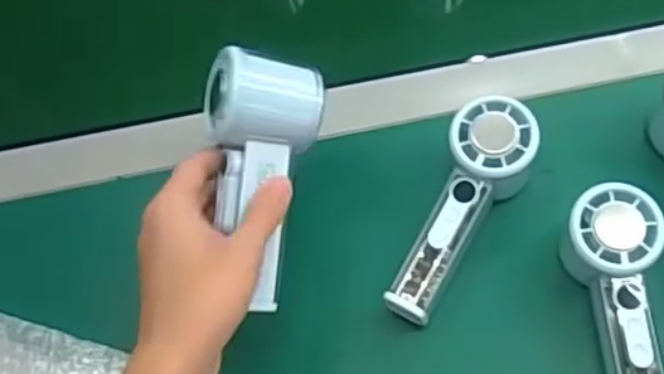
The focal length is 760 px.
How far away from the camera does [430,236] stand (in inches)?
19.00

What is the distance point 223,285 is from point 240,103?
0.105 metres

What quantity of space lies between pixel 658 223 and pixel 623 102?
5.03 inches

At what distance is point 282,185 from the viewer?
0.455 metres

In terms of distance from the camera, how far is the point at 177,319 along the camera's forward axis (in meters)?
0.403

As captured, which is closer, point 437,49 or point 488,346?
point 488,346

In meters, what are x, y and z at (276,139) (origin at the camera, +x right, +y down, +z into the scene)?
(-0.032, -0.029, 0.464)

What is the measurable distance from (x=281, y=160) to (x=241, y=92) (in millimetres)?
48

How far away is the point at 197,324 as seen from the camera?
0.403 metres

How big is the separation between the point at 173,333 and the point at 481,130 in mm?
227

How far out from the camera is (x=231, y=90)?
0.445 metres

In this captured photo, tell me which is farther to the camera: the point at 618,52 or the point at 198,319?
the point at 618,52

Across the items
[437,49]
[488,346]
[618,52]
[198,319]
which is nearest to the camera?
[198,319]

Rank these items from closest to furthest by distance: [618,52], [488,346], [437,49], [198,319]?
[198,319] < [488,346] < [618,52] < [437,49]

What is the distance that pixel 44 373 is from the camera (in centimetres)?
48.2

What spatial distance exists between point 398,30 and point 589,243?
379 mm

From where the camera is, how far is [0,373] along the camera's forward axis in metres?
0.487

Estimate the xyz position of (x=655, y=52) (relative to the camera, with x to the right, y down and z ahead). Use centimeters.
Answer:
(25.5, -10.6, 57.5)

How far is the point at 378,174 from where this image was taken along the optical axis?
601 millimetres

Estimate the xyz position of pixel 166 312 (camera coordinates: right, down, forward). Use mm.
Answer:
(-83, 65, 405)

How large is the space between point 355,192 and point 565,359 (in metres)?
0.200

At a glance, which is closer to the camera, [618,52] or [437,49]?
[618,52]

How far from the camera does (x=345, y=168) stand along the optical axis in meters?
0.599
